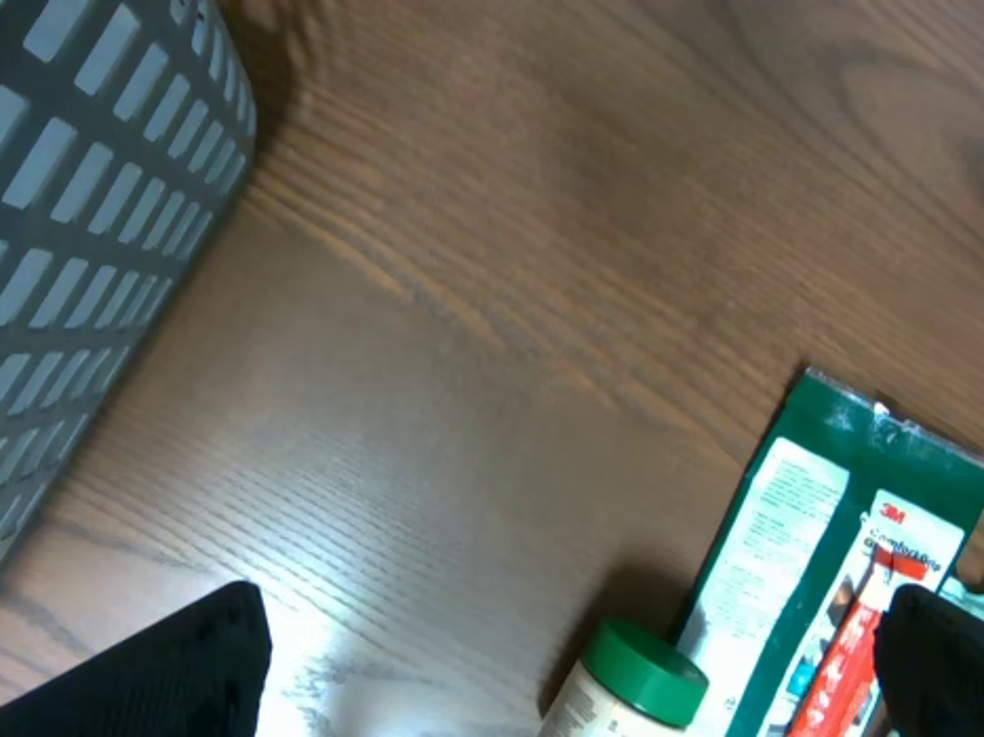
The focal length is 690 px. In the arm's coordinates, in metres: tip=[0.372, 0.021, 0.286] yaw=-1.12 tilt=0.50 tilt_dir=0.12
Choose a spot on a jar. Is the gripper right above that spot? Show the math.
Jar: pixel (626, 706)
Spot straight below the gripper: (473, 446)
Offset right in the image ~ 0.074 m
Offset up in the image ~ -0.124 m
Image right, in the arm's axes = (cos(yaw), sin(yaw)) = (cos(-1.12), sin(-1.12)) = (0.436, -0.900)
Image up, in the arm's axes = (-sin(yaw), cos(yaw)) = (0.900, 0.436)
Move = offset right * image right + offset up * image up = 0.074 * (0.436, -0.900) + (-0.124) * (0.900, 0.436) = (-0.079, -0.121) m
New position = tip + move = (0.372, 0.021) + (-0.079, -0.121) = (0.293, -0.100) m
Distance to move = sqrt((-0.079)**2 + (-0.121)**2) = 0.145 m
Lined up (within 0.02 m)? 0.145 >= 0.02, so no
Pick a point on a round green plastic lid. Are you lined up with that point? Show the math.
Round green plastic lid: pixel (635, 664)
Spot straight below the gripper: (473, 446)
Offset right in the image ~ 0.078 m
Offset up in the image ~ -0.105 m
Image right, in the arm's axes = (cos(yaw), sin(yaw)) = (cos(-1.12), sin(-1.12)) = (0.436, -0.900)
Image up, in the arm's axes = (-sin(yaw), cos(yaw)) = (0.900, 0.436)
Move = offset right * image right + offset up * image up = 0.078 * (0.436, -0.900) + (-0.105) * (0.900, 0.436) = (-0.060, -0.116) m
New position = tip + move = (0.372, 0.021) + (-0.060, -0.116) = (0.312, -0.095) m
Distance to move = sqrt((-0.060)**2 + (-0.116)**2) = 0.131 m
Lined up (within 0.02 m)? 0.131 >= 0.02, so no
